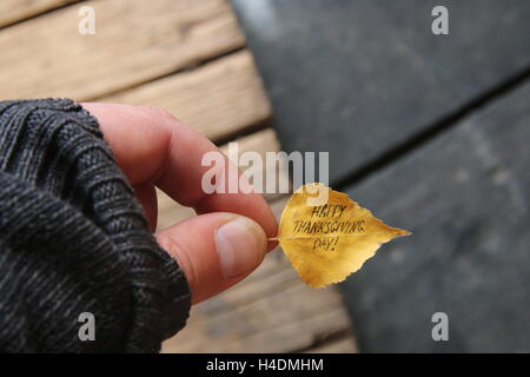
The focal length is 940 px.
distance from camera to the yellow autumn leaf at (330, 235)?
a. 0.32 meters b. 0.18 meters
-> a.
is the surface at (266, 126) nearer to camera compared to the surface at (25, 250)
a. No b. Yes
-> a.
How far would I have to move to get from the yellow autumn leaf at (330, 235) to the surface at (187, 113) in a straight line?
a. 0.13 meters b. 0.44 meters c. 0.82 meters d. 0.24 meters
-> a.
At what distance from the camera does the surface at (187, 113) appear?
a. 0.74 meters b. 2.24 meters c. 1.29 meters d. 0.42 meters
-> d.
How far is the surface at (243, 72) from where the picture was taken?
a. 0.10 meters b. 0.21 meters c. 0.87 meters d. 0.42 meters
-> d.
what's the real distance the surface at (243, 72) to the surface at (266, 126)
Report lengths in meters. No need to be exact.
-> 0.03 meters
